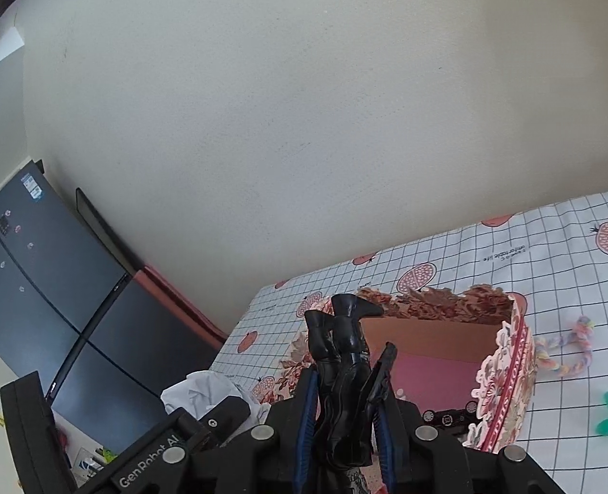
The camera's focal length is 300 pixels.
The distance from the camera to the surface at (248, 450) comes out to sixty-one millimetres.
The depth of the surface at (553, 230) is three hundred seven millimetres.
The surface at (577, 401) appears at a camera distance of one hundred forty-four millimetres.
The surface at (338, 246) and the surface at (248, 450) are six hundred eighty-two millimetres apart.
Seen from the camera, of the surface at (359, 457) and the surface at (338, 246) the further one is the surface at (338, 246).
